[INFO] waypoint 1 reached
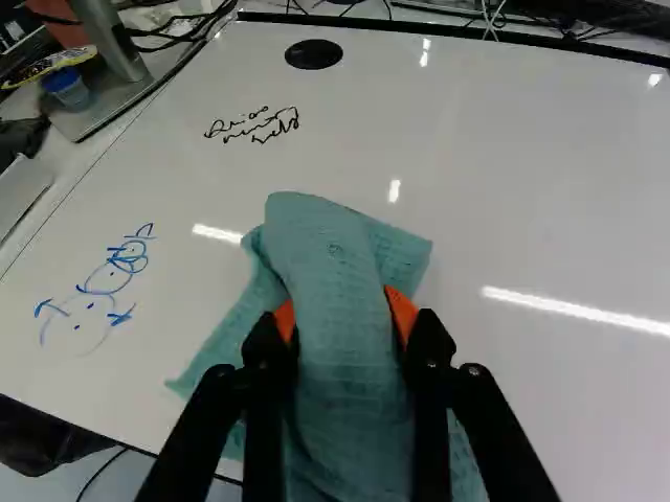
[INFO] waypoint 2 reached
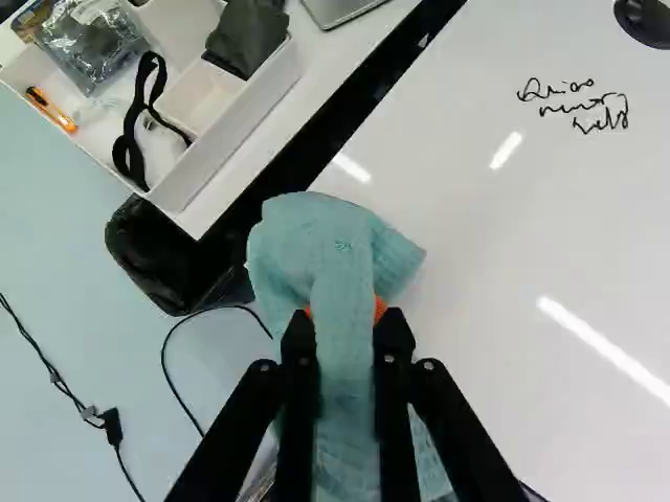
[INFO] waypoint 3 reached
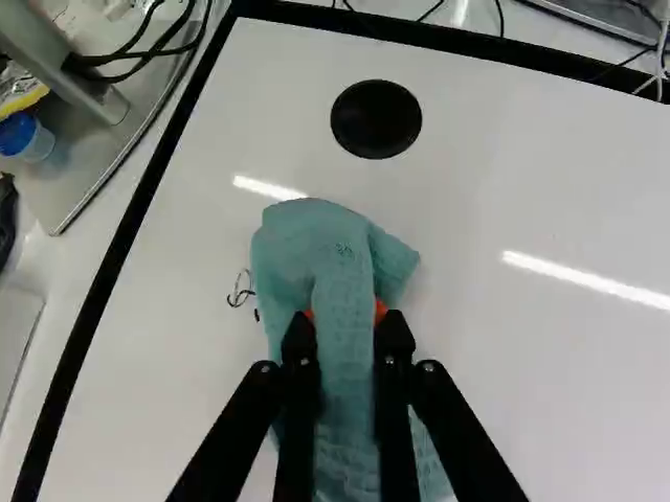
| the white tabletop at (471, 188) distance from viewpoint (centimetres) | 22.9 |
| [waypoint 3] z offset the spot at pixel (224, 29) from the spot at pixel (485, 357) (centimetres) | 13.4 |
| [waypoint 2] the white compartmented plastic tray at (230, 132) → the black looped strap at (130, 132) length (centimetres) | 12.8 |
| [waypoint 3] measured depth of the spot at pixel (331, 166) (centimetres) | 23.9 |
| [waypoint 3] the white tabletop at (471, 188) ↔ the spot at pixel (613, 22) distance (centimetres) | 25.5 |
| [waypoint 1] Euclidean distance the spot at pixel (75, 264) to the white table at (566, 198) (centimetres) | 46.6 |
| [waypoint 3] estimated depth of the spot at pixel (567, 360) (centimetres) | 19.6 |
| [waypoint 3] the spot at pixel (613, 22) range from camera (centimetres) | 24.3 |
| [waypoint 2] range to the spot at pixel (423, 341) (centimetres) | 19.4 |
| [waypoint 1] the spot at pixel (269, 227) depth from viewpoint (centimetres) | 16.9 |
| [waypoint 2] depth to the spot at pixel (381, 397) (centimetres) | 10.8 |
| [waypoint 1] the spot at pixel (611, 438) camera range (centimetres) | 15.3 |
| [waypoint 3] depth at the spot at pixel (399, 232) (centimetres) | 22.4 |
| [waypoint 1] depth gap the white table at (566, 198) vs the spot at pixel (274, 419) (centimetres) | 14.3 |
